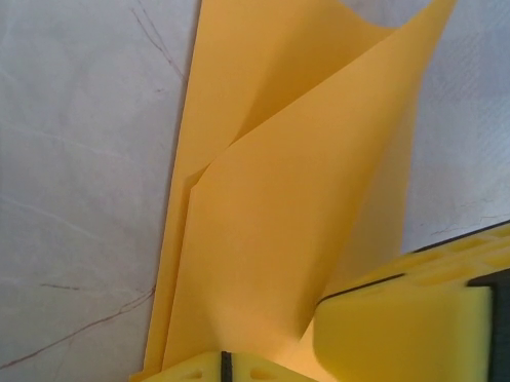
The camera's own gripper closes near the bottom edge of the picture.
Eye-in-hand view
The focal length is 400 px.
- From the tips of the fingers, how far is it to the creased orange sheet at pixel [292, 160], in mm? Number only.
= 54
